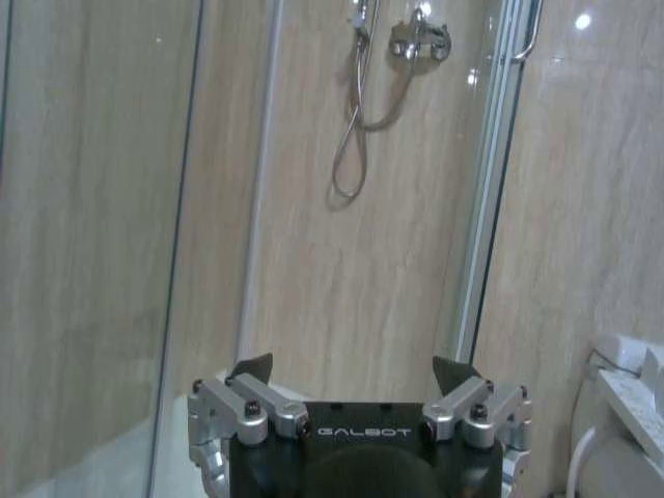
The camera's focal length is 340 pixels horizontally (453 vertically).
In terms of distance from the camera, does the spot at (421, 350) exceed the spot at (70, 153)? True or false? true
In terms of distance from the camera, does the spot at (40, 331) exceed the spot at (556, 429)? True or false? false
distance from the spot at (70, 153) to the spot at (556, 429) (centimetres)? Tell me briefly. roughly 135.3 centimetres
the depth at the spot at (406, 348) (centimetres)? Tell me briefly. 114.4 centimetres or so.
Please compute the straight-line distance between the spot at (293, 25) and the spot at (40, 331). Use centimetres. Answer in a sentence. I get 100.7 centimetres.
From the camera, how far is the spot at (293, 25) (centimetres)? Tell me briefly. Roughly 121.3 centimetres from the viewpoint.
Compute the norm of the vector from the spot at (506, 366) to the spot at (406, 348). Use centimetres. Tell me briefly. Approximately 31.5 centimetres.
